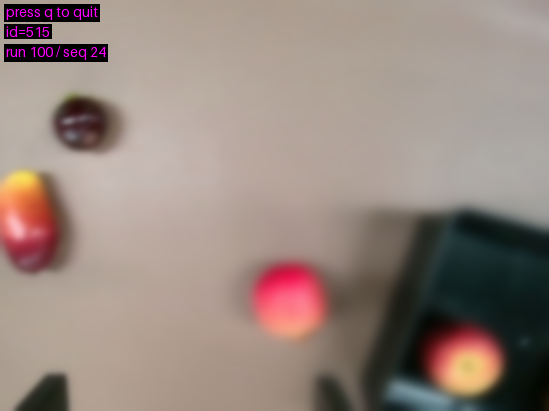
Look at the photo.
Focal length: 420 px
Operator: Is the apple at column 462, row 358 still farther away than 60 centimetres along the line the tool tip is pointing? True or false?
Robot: False.
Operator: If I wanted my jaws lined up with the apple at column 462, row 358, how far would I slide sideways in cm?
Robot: Right: 25.1 centimetres.
